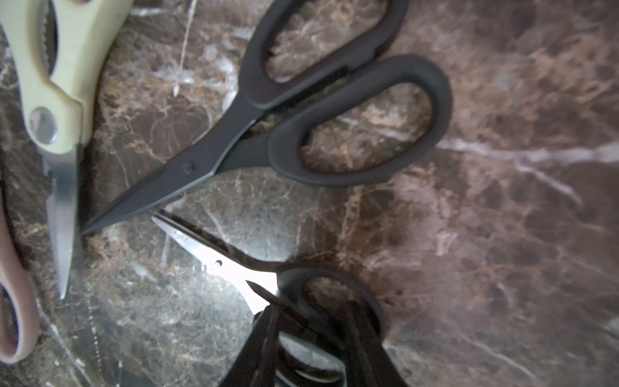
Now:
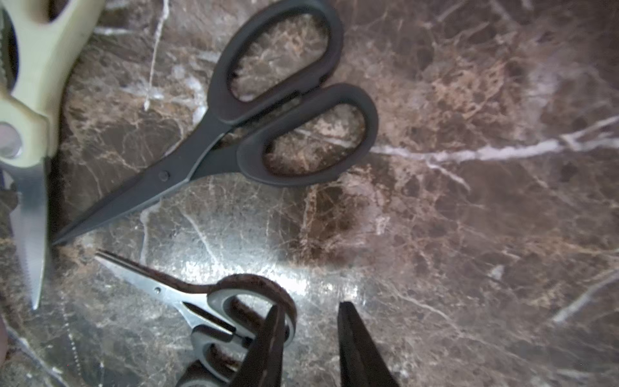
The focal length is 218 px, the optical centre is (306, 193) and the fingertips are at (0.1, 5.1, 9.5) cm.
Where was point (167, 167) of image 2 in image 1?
[191, 157]
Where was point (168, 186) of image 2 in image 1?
[192, 179]
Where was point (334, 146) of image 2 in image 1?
[387, 139]
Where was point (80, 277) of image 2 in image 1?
[105, 270]
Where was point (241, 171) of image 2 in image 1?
[272, 165]
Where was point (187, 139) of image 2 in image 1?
[214, 127]
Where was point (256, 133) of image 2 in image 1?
[292, 119]
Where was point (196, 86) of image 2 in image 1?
[228, 68]
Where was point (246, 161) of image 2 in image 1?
[278, 154]
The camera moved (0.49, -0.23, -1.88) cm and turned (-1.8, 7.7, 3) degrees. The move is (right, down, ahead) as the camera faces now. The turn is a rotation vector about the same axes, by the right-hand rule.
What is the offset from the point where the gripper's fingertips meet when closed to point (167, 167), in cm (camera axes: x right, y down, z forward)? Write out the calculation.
In image 1: (191, 157)
Lens distortion: small
Without the rotation = (191, 157) rotated by (1.8, -7.7, -3) degrees = (147, 154)
Disparity in x = 147 − 167 = -20 px
Pixels from centre = 147 − 306 = -159 px
Depth = (focal length × move right − pixels from centre × move ahead) / disparity = (218 × 0.49 − (-159) × (-1.88)) / (-20) = (106.82 − 298.92) / (-20) = -192.1 / (-20) = 9.6 cm
Right of the camera = (x − centre x) × depth / focal length = (167 − 306) × 9.6 / 218 = -6.1 cm
Down from the camera = (y − centre y) × depth / focal length = (167 − 193) × 9.6 / 218 = -1.1 cm
Offset = (right, down, depth) − fingertips = (-6.1, -1.1, 9.6) − (0.1, 5.1, 9.5) = (-6.2, -6.2, 0.1) cm
Between the fingers? no
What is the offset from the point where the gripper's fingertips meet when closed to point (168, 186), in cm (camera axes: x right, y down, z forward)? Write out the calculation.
In image 1: (192, 179)
Lens distortion: small
Without the rotation = (192, 179) rotated by (1.8, -7.7, -3) degrees = (150, 178)
Disparity in x = 150 − 168 = -18 px
Pixels from centre = 150 − 306 = -156 px
Depth = (focal length × move right − pixels from centre × move ahead) / disparity = (218 × 0.49 − (-156) × (-1.88)) / (-18) = (106.82 − 293.28) / (-18) = -186.46 / (-18) = 10.4 cm
Right of the camera = (x − centre x) × depth / focal length = (168 − 306) × 10.4 / 218 = -6.6 cm
Down from the camera = (y − centre y) × depth / focal length = (186 − 193) × 10.4 / 218 = -0.3 cm
Offset = (right, down, depth) − fingertips = (-6.6, -0.3, 10.4) − (0.1, 5.1, 9.5) = (-6.7, -5.4, 0.9) cm
Between the fingers? no
